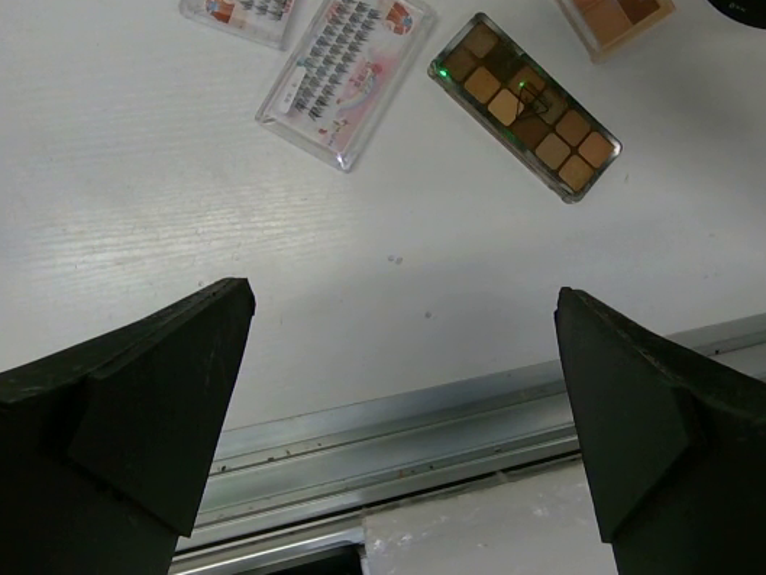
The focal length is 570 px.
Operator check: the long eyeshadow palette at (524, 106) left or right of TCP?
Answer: Right, I think.
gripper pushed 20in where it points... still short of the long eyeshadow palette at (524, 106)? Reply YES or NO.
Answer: NO.
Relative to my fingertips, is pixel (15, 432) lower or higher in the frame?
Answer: In the frame, pixel (15, 432) appears lower than the fingertips.
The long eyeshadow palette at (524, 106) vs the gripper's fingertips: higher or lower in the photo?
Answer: The long eyeshadow palette at (524, 106) is higher in the photo.
